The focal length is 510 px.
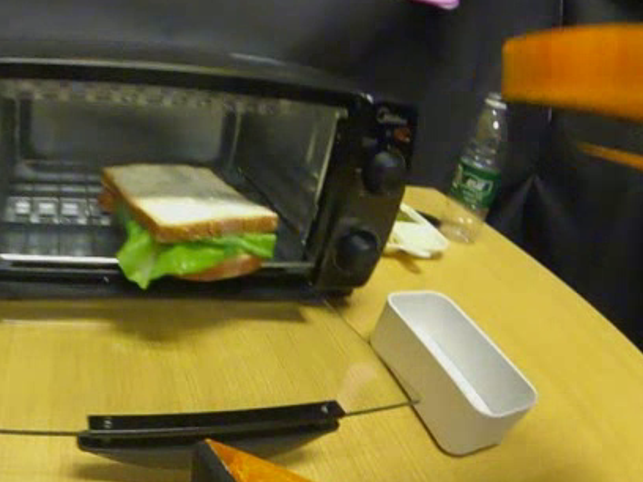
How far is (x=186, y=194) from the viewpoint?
0.352 metres

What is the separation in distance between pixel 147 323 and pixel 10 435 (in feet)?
0.453

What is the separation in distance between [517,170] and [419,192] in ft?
0.847

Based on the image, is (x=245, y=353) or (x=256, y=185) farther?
(x=256, y=185)

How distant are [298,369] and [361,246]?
0.376ft

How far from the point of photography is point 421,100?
2.872 feet

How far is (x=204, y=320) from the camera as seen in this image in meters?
0.351

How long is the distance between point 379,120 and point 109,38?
442 millimetres

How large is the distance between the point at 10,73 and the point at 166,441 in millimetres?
243

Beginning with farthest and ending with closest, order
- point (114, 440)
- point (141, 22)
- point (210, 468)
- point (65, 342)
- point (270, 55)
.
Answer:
point (270, 55) > point (141, 22) > point (65, 342) > point (114, 440) > point (210, 468)

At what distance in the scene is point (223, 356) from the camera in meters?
0.321

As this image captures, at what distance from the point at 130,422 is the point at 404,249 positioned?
0.396m

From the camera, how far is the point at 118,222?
346 millimetres

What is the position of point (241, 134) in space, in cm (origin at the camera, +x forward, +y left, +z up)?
(50.1, 7.7, 12.2)

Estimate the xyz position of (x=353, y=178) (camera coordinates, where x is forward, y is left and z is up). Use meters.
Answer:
(0.361, -0.025, 0.049)

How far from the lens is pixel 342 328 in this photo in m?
0.397

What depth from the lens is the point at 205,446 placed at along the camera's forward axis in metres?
0.144

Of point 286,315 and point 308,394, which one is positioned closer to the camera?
point 308,394

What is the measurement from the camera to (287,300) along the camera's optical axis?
1.312 feet

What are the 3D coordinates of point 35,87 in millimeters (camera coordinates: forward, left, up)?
(242, 156, 104)

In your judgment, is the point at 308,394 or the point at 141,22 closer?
the point at 308,394

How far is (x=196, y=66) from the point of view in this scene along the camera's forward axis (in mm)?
279

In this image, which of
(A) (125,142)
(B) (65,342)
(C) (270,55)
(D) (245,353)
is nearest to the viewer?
(B) (65,342)
